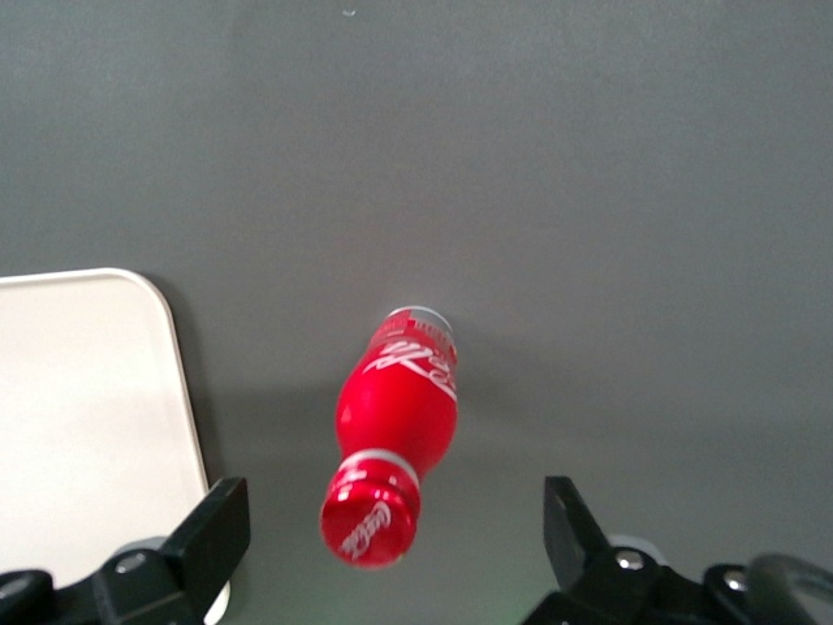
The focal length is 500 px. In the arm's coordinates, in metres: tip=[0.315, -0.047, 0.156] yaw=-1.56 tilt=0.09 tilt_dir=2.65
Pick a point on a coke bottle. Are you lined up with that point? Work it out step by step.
Coke bottle: at (397, 400)
Going straight down, the gripper lands at: (391, 485)
Offset right in the image ≈ -0.001 m
Offset up in the image ≈ 0.014 m
Image right, in the arm's axes = (cos(yaw), sin(yaw)) = (cos(-1.56), sin(-1.56)) = (0.011, -1.000)
Image up, in the arm's axes = (-sin(yaw), cos(yaw)) = (1.000, 0.011)
Move = offset right × image right + offset up × image up = -0.001 × (0.011, -1.000) + 0.014 × (1.000, 0.011) = (0.014, 0.001) m
New position = tip + move = (0.315, -0.047) + (0.014, 0.001) = (0.329, -0.046) m
Distance to move = √(0.014² + 0.001²) = 0.014 m
Lined up (within 0.02 m)? 0.014 < 0.02, so yes
